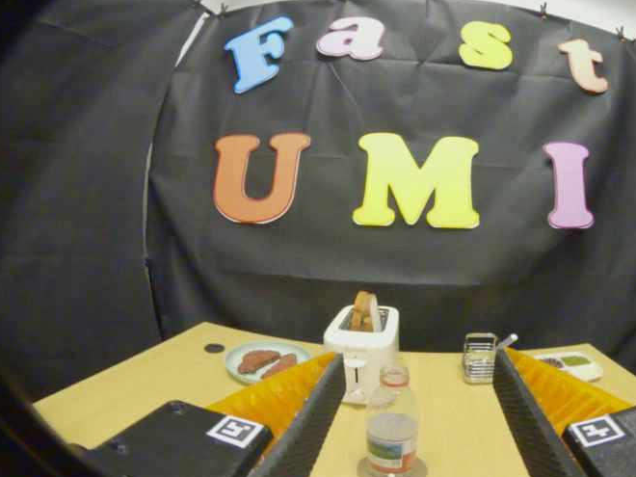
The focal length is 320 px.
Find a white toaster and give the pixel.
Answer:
[362, 352]

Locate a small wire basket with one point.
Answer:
(479, 357)

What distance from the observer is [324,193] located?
84.4 centimetres

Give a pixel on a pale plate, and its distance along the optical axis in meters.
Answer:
(231,366), 0.612 meters

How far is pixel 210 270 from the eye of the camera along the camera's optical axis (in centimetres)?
93.3

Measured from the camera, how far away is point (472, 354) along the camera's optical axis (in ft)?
1.786

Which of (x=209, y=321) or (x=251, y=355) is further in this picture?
(x=209, y=321)

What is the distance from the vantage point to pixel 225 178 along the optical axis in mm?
934

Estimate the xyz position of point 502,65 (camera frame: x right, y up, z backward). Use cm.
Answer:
(52.9, 64.5, -72.8)

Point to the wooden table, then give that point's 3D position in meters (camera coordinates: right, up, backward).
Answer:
[468,462], at (0.165, -0.354, -0.287)

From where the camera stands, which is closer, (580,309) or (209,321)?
(580,309)

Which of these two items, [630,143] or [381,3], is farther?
[381,3]

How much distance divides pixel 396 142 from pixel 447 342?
63.8 cm

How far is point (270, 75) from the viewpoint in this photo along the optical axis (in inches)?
36.71

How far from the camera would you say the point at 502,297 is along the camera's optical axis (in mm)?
705

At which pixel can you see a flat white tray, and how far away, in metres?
[572, 365], 0.470 metres

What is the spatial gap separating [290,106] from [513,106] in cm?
67.7

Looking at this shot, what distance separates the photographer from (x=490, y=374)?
0.508 m

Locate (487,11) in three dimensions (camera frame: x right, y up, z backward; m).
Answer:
(0.517, 0.975, -0.739)

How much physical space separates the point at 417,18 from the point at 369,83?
37.5 cm

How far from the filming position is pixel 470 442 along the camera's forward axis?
33.0 centimetres

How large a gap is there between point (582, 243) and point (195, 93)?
1.391 meters
